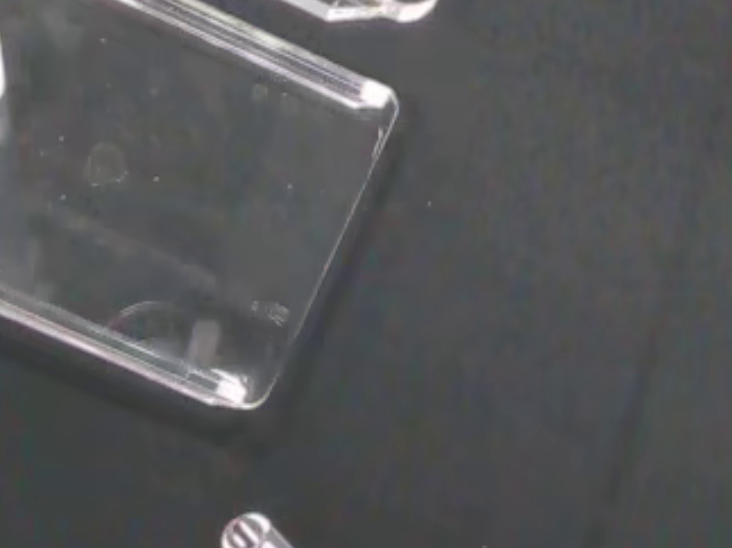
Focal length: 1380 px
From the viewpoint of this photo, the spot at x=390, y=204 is 0.37 meters away.
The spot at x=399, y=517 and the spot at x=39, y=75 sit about 0.15 meters from each other.
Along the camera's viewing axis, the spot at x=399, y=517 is 0.35 meters out.
